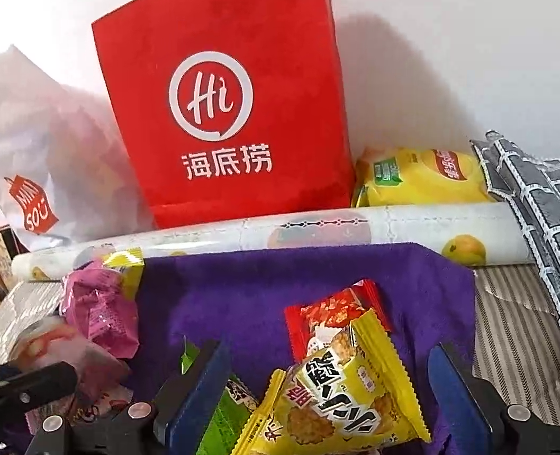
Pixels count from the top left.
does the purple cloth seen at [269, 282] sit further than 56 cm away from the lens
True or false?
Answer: false
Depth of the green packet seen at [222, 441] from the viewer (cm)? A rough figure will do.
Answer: 13 cm
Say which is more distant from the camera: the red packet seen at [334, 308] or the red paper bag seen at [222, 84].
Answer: the red paper bag
